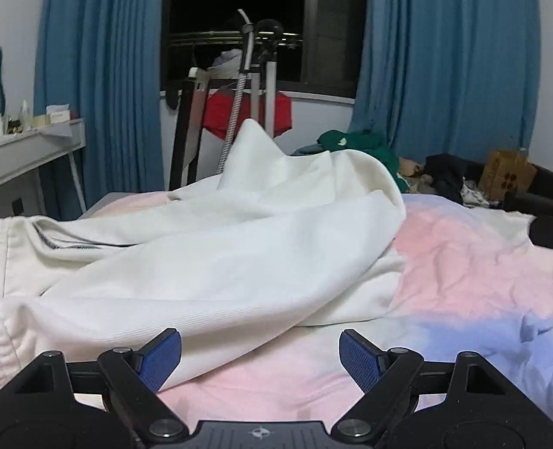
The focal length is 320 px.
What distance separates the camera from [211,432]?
0.054 m

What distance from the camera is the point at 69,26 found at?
138.2 centimetres

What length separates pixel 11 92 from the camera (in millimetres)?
1244

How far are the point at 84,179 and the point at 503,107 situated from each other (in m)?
2.778

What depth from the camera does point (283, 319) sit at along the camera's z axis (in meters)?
0.275

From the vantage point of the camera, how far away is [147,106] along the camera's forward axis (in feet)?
5.369

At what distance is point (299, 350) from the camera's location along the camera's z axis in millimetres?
291

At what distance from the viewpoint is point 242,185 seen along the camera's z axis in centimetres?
45.2

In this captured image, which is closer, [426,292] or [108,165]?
[426,292]

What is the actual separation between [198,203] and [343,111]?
5.283 feet

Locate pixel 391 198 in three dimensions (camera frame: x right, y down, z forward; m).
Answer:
(0.165, -0.039, 0.442)

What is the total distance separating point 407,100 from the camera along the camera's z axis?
1708 millimetres

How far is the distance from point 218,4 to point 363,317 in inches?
84.30

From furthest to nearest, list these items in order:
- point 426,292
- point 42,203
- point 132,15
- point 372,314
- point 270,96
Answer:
point 42,203, point 132,15, point 270,96, point 426,292, point 372,314

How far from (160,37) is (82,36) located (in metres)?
0.491

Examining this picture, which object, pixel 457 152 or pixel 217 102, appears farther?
pixel 457 152

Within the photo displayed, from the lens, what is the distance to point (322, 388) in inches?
9.85

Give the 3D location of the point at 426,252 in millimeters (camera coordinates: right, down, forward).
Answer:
(264, 44, 523)

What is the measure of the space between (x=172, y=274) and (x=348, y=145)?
1.345 metres

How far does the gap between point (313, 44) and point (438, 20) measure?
0.815 meters

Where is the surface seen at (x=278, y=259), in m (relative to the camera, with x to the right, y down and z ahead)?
(0.002, 0.036, 0.335)

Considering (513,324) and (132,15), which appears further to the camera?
(132,15)

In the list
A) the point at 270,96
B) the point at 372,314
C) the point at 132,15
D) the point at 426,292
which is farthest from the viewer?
the point at 132,15
